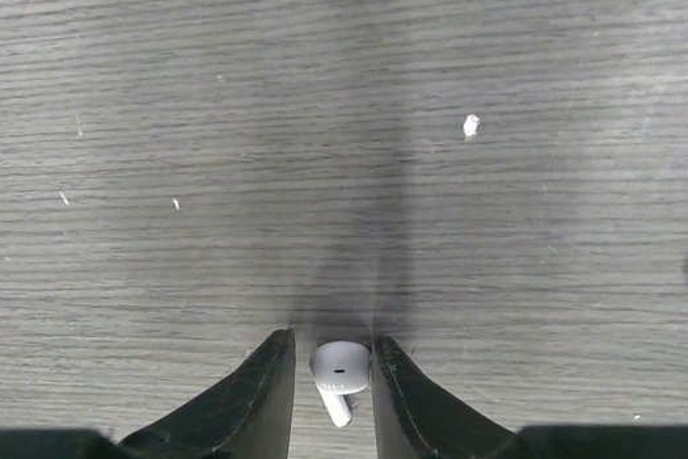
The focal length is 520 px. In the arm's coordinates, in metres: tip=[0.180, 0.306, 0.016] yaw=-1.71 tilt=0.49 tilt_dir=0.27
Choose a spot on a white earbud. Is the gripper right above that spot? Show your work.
White earbud: at (340, 362)
Going straight down, the gripper lands at: (330, 351)
Error right in the image ≈ 0.003 m
Error up in the image ≈ -0.003 m
Image right, in the arm's axes = (cos(yaw), sin(yaw)) = (cos(-1.71), sin(-1.71)) = (-0.139, -0.990)
Image up, in the arm's axes = (-sin(yaw), cos(yaw)) = (0.990, -0.139)
Move = error right × image right + error up × image up = 0.003 × (-0.139, -0.990) + (-0.003) × (0.990, -0.139) = (-0.003, -0.003) m
Goal = tip + move = (0.180, 0.306) + (-0.003, -0.003) = (0.177, 0.303) m
Distance to move = √((-0.003)² + (-0.003)²) = 0.004 m
Lined up (within 0.02 m)? 0.004 < 0.02, so yes
